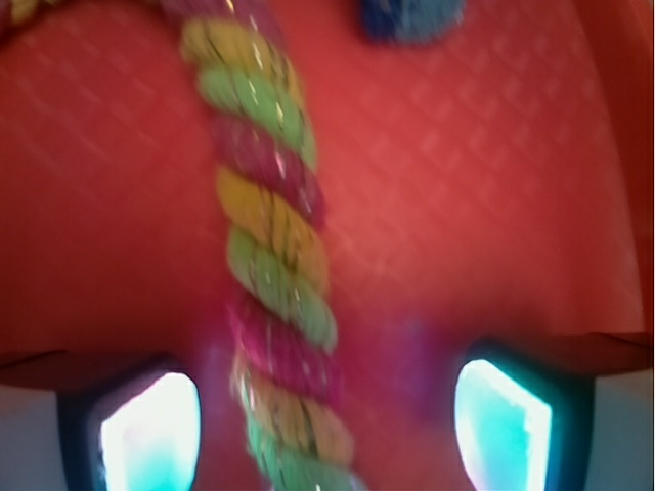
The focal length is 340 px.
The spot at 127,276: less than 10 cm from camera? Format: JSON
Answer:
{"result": true}
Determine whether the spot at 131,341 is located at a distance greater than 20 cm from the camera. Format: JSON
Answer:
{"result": false}
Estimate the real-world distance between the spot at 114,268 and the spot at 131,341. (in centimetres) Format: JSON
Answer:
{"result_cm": 1.5}
